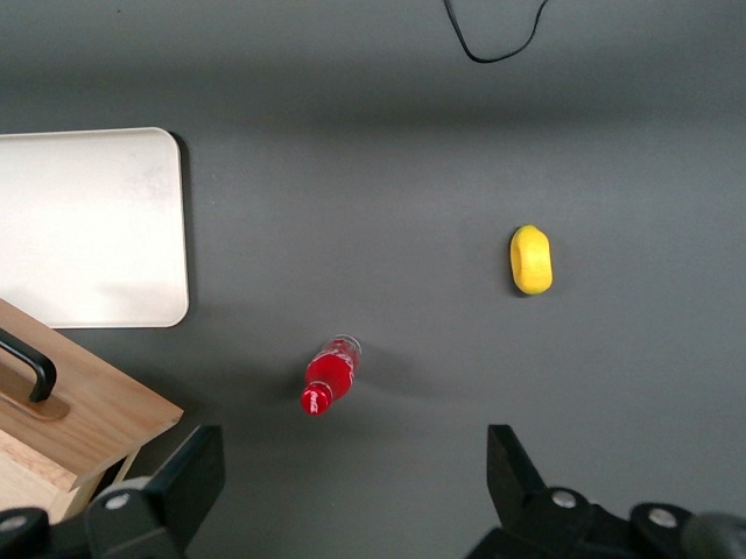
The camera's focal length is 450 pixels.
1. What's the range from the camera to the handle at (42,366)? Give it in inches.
13.8
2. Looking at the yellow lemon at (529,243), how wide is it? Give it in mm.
48
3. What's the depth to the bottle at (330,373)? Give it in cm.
47.1
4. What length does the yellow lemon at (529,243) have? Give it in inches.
3.4
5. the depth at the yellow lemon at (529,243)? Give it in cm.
54.0
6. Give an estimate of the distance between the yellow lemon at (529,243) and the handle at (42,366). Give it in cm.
49.8
